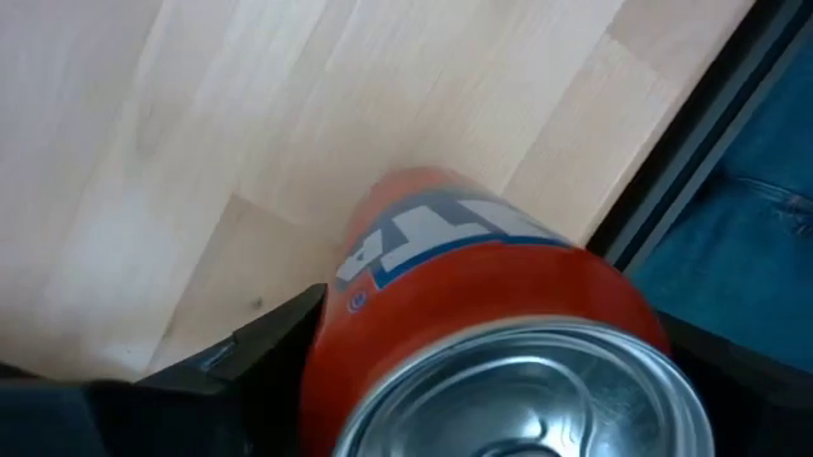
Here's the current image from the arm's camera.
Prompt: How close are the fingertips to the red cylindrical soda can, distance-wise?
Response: approx. 4.8 centimetres

